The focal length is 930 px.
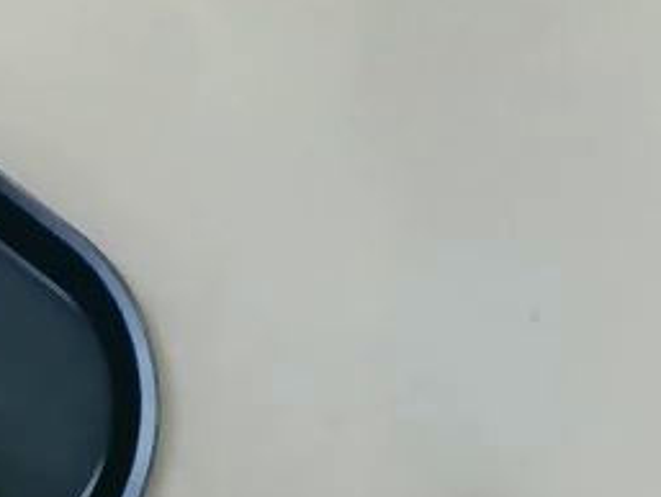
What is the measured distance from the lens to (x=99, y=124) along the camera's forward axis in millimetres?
267

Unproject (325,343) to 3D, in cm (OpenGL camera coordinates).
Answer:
(-0.2, -2.6, -25.4)

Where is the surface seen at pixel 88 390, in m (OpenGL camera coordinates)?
(-0.065, -0.037, -0.242)

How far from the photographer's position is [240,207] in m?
0.263

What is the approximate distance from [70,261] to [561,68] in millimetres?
156

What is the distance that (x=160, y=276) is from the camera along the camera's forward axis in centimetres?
25.7

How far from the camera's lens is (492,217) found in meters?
0.265

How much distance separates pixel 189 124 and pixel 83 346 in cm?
7.0

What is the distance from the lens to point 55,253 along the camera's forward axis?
24.6 centimetres

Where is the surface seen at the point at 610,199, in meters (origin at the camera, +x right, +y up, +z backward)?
(0.083, 0.015, -0.268)

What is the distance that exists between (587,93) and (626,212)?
0.039 metres

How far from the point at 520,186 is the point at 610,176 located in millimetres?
29

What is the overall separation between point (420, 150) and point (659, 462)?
0.113m

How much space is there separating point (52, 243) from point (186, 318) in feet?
0.138

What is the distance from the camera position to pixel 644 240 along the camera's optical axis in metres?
0.266

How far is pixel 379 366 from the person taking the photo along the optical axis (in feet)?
0.831

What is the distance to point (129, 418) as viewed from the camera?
0.238m

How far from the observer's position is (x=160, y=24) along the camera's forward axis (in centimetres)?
27.6
